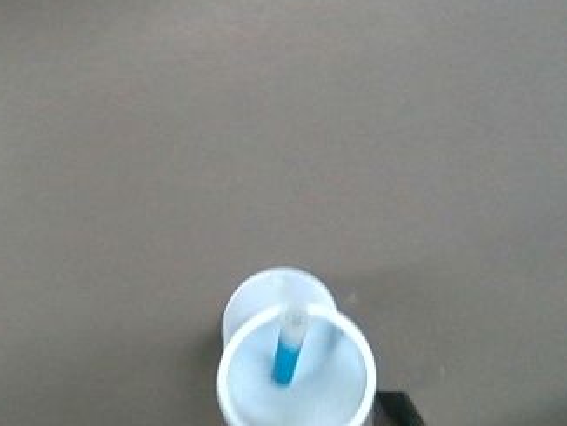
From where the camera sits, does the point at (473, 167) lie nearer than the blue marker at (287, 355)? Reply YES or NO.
NO.

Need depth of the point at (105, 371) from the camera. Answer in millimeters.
Looks like 469 millimeters.

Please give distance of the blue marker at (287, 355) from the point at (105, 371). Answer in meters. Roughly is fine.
My estimate is 0.14 meters.

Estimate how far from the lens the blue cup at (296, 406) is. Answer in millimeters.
Maybe 453 millimeters.

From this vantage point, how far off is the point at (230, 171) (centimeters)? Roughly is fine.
Its depth is about 46 centimeters.

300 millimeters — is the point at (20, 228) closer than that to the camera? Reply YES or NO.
NO.

